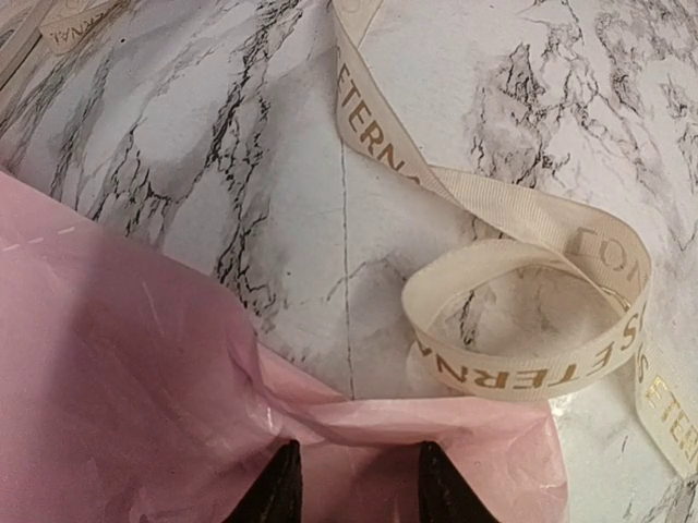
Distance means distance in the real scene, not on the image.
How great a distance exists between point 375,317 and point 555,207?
7.2 cm

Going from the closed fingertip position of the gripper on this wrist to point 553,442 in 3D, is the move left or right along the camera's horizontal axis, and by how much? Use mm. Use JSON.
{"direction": "right", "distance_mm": 58}

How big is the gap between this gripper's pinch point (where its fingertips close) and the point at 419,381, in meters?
0.03

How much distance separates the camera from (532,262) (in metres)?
0.11

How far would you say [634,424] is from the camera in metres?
0.09

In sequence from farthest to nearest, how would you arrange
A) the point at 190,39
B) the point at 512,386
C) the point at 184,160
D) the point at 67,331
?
the point at 190,39
the point at 184,160
the point at 67,331
the point at 512,386

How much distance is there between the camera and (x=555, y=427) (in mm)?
93

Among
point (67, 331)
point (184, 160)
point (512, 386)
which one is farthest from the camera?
point (184, 160)

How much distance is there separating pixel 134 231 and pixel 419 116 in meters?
0.12

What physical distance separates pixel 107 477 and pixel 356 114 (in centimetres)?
15.1

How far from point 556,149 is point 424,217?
60 millimetres

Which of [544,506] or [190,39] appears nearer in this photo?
[544,506]

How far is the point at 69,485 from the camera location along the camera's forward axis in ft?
0.27

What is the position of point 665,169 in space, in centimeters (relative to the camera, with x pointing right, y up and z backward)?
(13.1, 4.2, -11.3)

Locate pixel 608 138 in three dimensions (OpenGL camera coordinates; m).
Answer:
(0.102, 0.053, -0.119)

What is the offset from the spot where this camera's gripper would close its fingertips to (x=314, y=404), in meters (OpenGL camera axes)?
(-0.012, 0.017, 0.000)

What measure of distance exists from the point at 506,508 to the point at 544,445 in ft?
0.07

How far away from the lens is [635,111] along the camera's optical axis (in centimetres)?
12.2

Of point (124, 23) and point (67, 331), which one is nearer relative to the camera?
point (67, 331)

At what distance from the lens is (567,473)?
0.09 m

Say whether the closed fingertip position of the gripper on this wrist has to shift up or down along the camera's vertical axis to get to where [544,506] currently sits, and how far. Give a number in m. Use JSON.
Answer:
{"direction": "down", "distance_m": 0.019}

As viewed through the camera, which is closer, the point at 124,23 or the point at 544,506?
the point at 544,506

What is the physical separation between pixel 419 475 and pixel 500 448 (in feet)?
0.08

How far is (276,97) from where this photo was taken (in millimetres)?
134

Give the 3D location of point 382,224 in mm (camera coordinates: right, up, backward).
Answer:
(8, 14, -116)

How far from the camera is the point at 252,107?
0.13 meters

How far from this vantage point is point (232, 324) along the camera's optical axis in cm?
10.0
